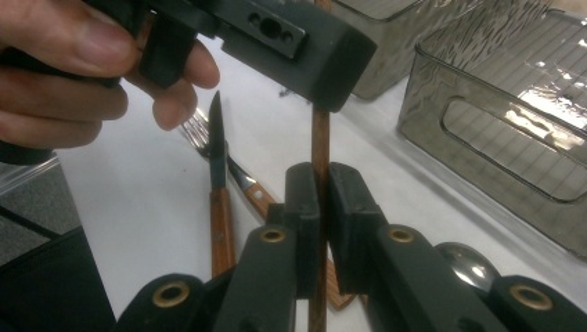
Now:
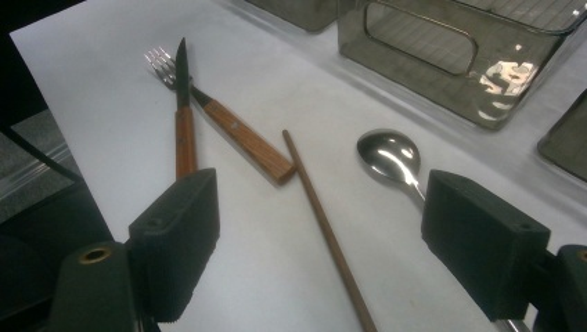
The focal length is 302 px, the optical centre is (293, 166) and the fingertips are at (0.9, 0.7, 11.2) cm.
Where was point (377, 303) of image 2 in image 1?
out of view
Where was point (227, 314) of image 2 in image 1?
out of view
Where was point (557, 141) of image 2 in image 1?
out of view
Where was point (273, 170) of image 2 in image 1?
[331, 298]
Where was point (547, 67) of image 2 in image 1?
out of view
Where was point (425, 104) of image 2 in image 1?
[504, 214]
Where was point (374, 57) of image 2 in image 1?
[446, 150]
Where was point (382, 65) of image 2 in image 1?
[454, 160]
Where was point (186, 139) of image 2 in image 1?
[223, 233]
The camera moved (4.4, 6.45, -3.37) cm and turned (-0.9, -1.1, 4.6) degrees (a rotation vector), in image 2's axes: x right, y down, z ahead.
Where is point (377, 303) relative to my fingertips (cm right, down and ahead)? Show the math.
In image 1: out of view, so can't triangulate
Depth by eye: about 15.9 cm
Right of the camera = (x - centre x) * depth / focal length = (377 - 293) * 15.9 / 302 = 4.4 cm
Down from the camera = (y - centre y) * depth / focal length = (303 - 166) * 15.9 / 302 = 7.2 cm
Offset = (right, down, depth) - fingertips = (4.4, 7.2, 15.9) - (0.9, 0.7, 11.2) = (3.5, 6.5, 4.7) cm
Would closing now pinch that exact spot? no
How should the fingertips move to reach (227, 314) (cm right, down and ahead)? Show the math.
In image 1: out of view, so can't triangulate
Depth by eye: about 16.6 cm
Right of the camera = (x - centre x) * depth / focal length = (227 - 293) * 16.6 / 302 = -3.6 cm
Down from the camera = (y - centre y) * depth / focal length = (314 - 166) * 16.6 / 302 = 8.1 cm
Offset = (right, down, depth) - fingertips = (-3.6, 8.1, 16.6) - (0.9, 0.7, 11.2) = (-4.5, 7.4, 5.4) cm
Would closing now pinch that exact spot? no
